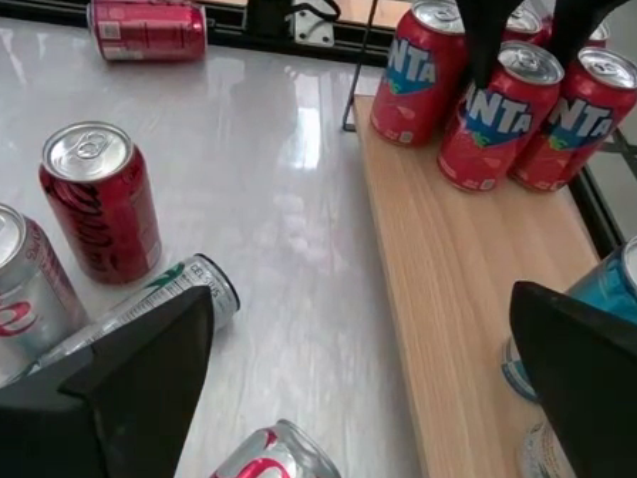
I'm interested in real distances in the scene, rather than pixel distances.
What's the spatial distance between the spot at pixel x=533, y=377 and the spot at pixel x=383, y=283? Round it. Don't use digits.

Thirty-two centimetres

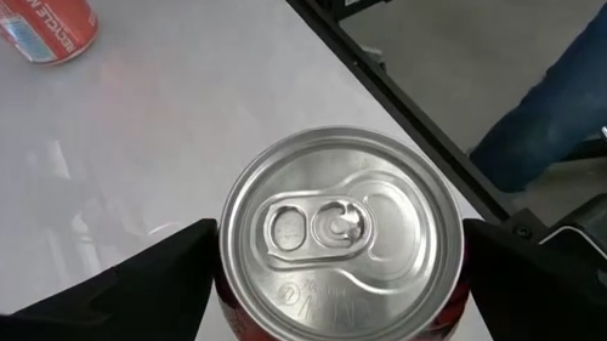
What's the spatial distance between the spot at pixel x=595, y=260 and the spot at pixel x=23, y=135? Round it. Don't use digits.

Thirty-four centimetres

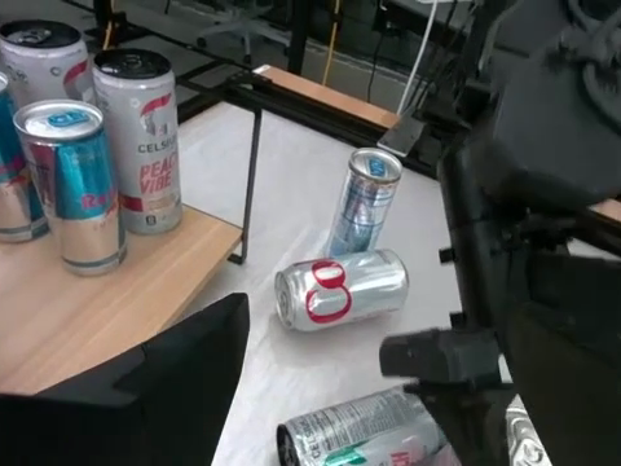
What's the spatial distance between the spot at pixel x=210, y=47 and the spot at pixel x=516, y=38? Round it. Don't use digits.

Three hundred fifteen centimetres

